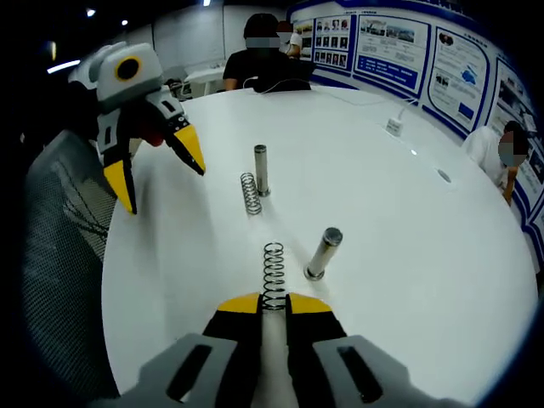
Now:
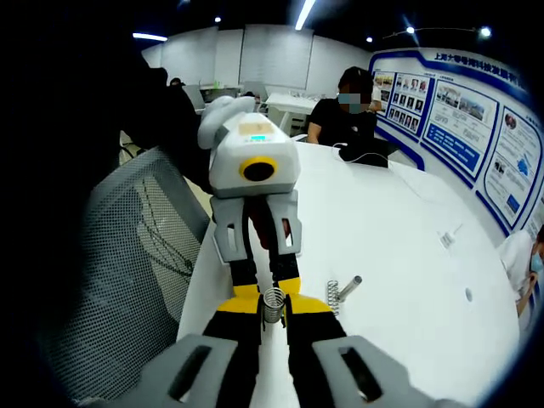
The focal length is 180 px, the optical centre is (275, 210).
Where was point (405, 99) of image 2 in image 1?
[329, 39]
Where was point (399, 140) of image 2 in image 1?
[330, 78]
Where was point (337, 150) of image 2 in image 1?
[252, 88]
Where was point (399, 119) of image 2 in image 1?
[326, 60]
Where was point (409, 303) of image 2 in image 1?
[366, 183]
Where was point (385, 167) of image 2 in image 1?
[308, 89]
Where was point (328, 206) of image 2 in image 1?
[240, 124]
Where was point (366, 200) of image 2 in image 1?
[285, 111]
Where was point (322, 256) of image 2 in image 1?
[234, 161]
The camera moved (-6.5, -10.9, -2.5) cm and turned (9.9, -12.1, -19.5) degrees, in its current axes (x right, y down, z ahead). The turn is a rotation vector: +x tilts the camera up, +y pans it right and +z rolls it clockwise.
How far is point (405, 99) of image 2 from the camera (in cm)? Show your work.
Same point in image 1: (329, 39)
Lens distortion: too large to triangulate
Estimated depth ≈ 205.1 cm
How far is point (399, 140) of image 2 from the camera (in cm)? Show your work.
Same point in image 1: (330, 78)
Lens distortion: too large to triangulate
Estimated depth ≈ 247.1 cm
